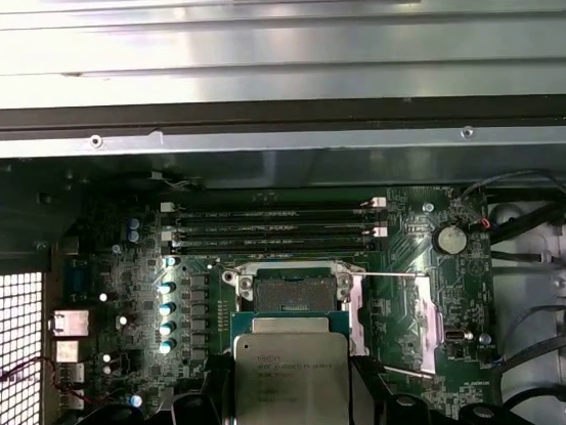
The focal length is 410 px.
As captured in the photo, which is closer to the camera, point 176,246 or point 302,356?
point 302,356

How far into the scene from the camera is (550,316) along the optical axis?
307 mm

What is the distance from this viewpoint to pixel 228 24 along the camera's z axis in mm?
329

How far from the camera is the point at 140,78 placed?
1.053 feet

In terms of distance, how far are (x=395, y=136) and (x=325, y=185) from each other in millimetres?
149

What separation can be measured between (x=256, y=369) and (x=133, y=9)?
1.016 ft

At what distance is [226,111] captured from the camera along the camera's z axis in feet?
0.49

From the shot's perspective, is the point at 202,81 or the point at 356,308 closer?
the point at 356,308

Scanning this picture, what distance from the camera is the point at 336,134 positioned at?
0.15 meters

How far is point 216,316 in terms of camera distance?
288mm

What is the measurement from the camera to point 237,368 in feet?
0.48

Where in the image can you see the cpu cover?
(427,324)

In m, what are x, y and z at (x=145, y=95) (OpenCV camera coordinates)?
(-0.110, -0.093, 0.319)

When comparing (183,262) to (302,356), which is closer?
(302,356)

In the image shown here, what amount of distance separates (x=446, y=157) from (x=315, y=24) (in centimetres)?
18.1

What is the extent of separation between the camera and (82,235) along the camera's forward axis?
0.28 metres

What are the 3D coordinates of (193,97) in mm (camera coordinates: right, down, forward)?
(-71, -91, 320)
